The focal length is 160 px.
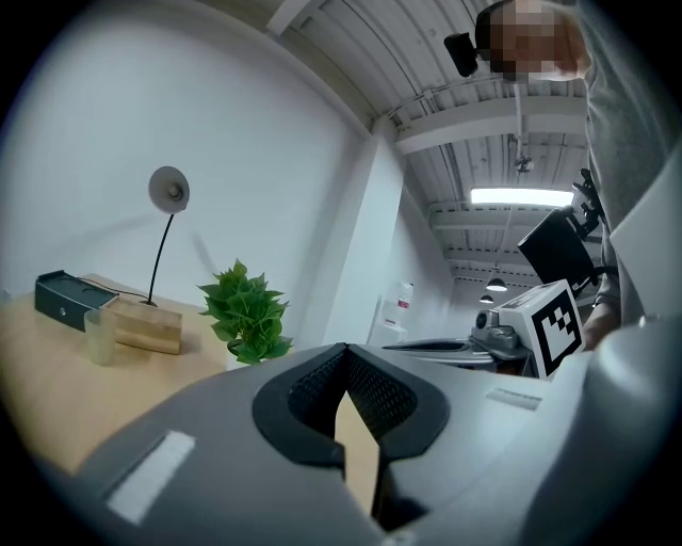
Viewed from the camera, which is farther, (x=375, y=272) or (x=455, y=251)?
(x=455, y=251)

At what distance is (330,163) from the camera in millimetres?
1139

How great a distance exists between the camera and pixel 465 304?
14.385 ft

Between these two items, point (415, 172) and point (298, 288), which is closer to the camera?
point (298, 288)

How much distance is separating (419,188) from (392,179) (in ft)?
3.84

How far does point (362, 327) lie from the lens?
1231 millimetres

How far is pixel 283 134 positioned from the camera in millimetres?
844

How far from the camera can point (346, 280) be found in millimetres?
1054

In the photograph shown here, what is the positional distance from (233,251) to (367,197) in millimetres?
953

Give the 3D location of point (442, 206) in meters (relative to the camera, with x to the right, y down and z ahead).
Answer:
(1.786, -1.144, 2.504)

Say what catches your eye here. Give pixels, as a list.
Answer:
- pale translucent cup (99,335)

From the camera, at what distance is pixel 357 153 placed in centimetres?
132.5

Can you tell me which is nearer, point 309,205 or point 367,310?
point 309,205

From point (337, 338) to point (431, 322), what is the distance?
11.618ft

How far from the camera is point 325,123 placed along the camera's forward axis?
103.8cm

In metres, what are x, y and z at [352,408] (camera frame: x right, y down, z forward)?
(0.024, 0.373, 0.351)

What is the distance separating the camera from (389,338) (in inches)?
53.30

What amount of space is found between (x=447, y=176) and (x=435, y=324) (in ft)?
12.29
